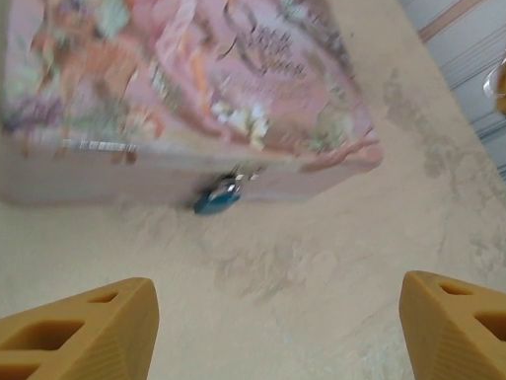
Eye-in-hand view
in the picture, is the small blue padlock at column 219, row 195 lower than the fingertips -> No.
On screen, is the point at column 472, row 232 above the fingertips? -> Yes.
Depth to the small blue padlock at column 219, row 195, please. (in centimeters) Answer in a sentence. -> The z-distance from the camera to the small blue padlock at column 219, row 195 is 24.3 centimeters.
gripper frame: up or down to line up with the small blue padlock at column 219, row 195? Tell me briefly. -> Shift down.
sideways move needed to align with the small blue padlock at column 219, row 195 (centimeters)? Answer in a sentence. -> With respect to the gripper tips, the lateral displacement of the small blue padlock at column 219, row 195 is 3.8 centimeters to the left.
